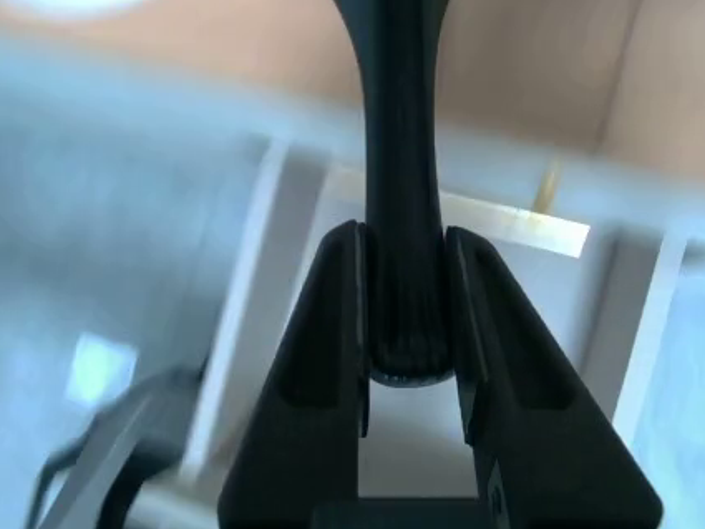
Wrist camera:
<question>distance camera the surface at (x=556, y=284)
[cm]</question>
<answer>Roughly 54.7 cm.</answer>
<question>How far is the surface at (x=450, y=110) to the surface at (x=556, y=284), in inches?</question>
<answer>Roughly 15.5 in.</answer>
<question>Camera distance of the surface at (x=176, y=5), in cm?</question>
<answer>Roughly 21.7 cm.</answer>
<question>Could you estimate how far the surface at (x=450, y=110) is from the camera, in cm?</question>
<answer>Roughly 20.0 cm.</answer>
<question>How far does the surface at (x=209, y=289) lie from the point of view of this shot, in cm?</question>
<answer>Roughly 103.3 cm.</answer>
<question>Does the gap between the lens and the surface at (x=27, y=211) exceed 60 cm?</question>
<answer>Yes.</answer>
